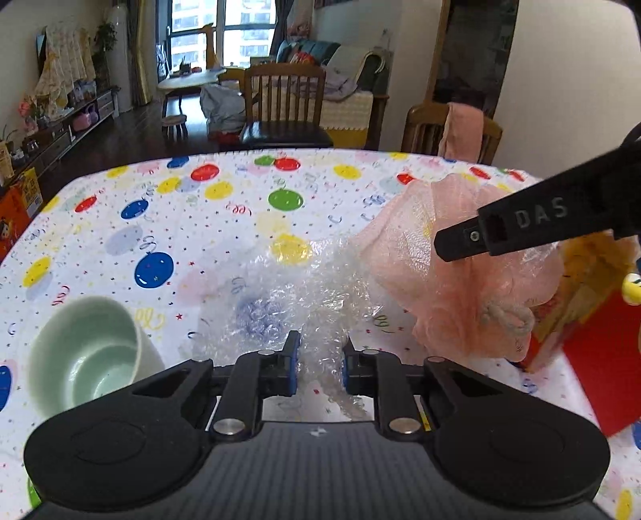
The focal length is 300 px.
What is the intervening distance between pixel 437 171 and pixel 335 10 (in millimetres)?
3081

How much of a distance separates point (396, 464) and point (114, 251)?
34.1 centimetres

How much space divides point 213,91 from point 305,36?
241.7 centimetres

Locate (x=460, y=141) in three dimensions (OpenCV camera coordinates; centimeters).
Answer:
(51.9, -45.2, 93.4)

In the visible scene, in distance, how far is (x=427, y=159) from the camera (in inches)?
20.51

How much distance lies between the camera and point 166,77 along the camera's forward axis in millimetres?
3489

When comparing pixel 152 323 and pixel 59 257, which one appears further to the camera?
pixel 59 257

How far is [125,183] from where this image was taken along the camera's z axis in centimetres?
38.8

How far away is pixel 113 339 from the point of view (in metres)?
0.16

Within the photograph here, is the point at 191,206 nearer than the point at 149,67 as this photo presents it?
Yes

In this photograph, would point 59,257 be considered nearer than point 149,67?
Yes

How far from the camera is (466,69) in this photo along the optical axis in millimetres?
2915

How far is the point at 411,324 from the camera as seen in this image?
240mm

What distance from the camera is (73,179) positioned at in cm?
185.5

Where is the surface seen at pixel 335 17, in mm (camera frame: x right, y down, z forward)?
(190, -2602, 2333)

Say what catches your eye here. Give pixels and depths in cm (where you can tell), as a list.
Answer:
- crumpled clear bubble wrap sheet [297, 296]
- pale green ceramic bowl [86, 352]: 15.5 cm

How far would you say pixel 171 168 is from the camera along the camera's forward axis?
0.42 meters

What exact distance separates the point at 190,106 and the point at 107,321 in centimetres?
378.6
